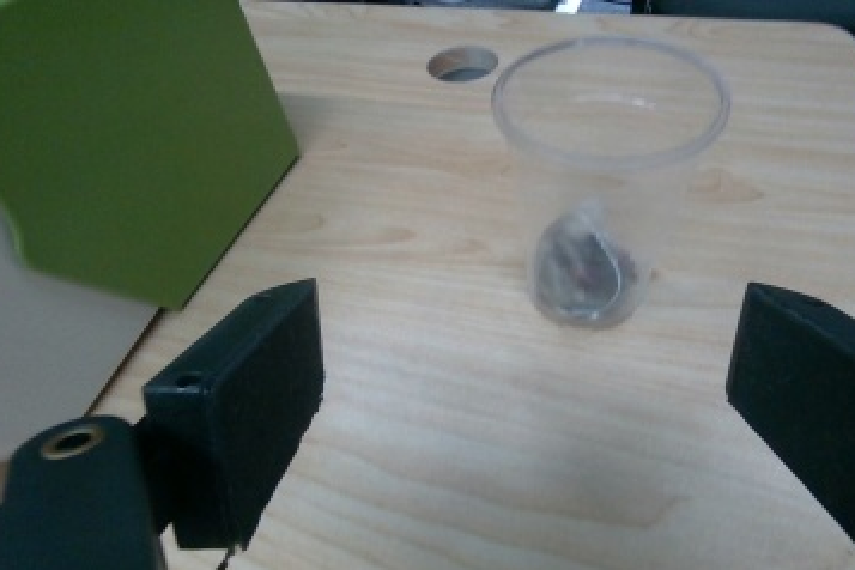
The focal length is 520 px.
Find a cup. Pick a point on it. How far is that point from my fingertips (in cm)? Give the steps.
Where the fingertips would meet: pixel (514, 317), depth ~ 11.2 cm
Cup: pixel (609, 101), depth ~ 18.8 cm
Ahead = object depth - fingertip depth = 18.8 - 11.2 = 7.6 cm
Right of the fingertips ~ 4.0 cm
Down from the fingertips ~ -7.4 cm
Distance = sqrt(ahead**2 + right**2 + down**2) = sqrt(7.6**2 + 4.0**2 + (-7.4)**2) = 11.3 cm
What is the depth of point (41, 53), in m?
0.166
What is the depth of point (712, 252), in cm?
23.5
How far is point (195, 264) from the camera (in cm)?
24.3
